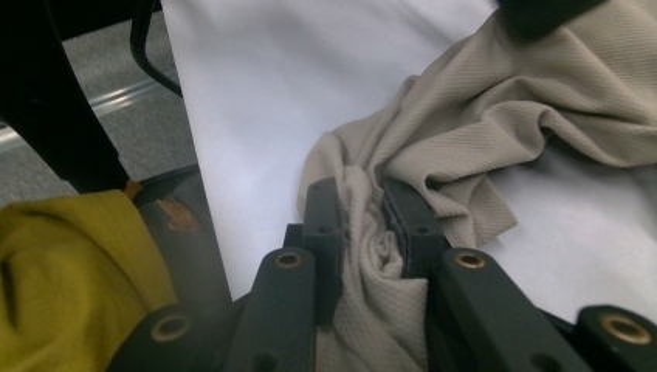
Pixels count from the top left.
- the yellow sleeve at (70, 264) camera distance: 8.0 inches
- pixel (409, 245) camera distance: 2.9 inches
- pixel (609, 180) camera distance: 4.2 inches
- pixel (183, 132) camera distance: 43.1 inches
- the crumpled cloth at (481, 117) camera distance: 3.9 inches
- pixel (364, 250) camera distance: 3.3 inches
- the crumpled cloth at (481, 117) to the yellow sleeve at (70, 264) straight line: 9.3 inches
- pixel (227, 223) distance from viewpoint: 4.3 inches
